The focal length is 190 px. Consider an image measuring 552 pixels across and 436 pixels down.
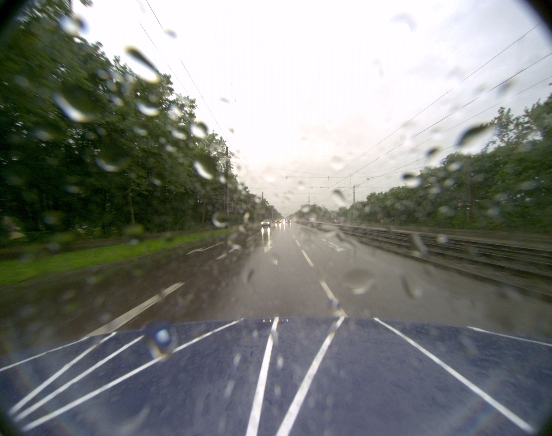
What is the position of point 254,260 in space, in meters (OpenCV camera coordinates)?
(-0.88, 1.60, 7.63)

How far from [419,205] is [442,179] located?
5.79m

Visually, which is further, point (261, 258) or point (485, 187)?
point (485, 187)

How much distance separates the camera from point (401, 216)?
3922cm

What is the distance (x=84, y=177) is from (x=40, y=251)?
527 centimetres

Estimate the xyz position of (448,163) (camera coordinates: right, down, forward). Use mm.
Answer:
(28449, -9451, 32236)

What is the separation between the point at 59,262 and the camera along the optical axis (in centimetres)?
786

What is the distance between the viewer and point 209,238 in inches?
644

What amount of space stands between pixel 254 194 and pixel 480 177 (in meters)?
53.6

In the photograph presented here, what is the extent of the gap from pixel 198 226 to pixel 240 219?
1775 cm

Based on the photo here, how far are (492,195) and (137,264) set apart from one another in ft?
115

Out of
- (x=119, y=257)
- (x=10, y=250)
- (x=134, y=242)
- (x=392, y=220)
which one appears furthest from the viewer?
(x=392, y=220)

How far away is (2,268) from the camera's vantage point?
23.3 feet

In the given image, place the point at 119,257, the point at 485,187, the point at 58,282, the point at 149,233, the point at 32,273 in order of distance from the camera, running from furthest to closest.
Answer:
1. the point at 485,187
2. the point at 149,233
3. the point at 119,257
4. the point at 32,273
5. the point at 58,282

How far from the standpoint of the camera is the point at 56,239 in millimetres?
12609

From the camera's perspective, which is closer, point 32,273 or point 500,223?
point 32,273

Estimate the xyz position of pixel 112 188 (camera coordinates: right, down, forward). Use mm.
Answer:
(-11557, -2224, 13615)

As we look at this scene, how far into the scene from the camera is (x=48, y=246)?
12.1 meters

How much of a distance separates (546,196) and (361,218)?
39.1 meters

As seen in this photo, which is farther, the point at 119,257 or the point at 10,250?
the point at 10,250

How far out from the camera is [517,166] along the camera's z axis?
2175cm

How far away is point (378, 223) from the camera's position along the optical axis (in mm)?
48403

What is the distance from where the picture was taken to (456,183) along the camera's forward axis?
30.7m
